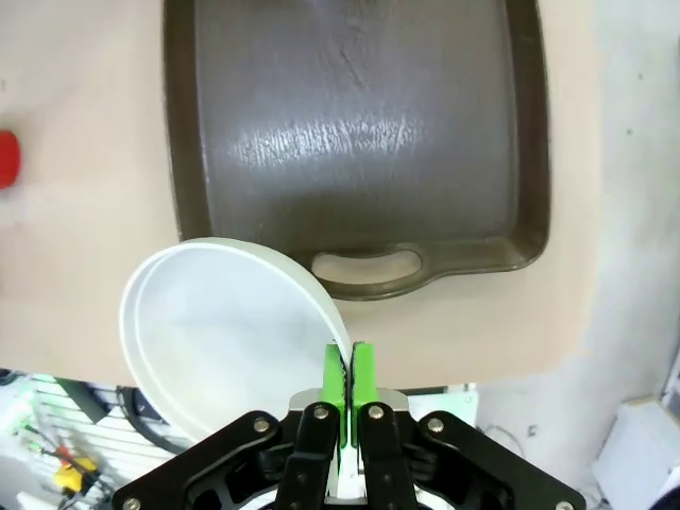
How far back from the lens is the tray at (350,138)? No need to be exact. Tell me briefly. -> Depth: 279 mm.
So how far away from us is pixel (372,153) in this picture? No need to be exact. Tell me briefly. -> I'd say 282 mm.
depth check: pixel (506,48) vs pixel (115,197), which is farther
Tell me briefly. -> pixel (115,197)
